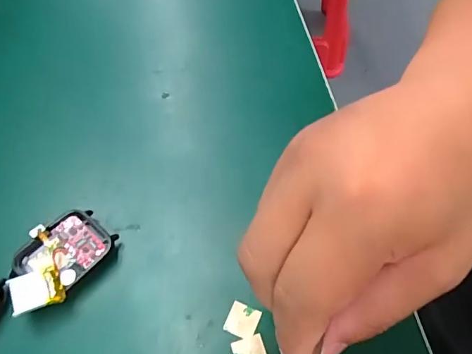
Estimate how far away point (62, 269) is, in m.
0.207
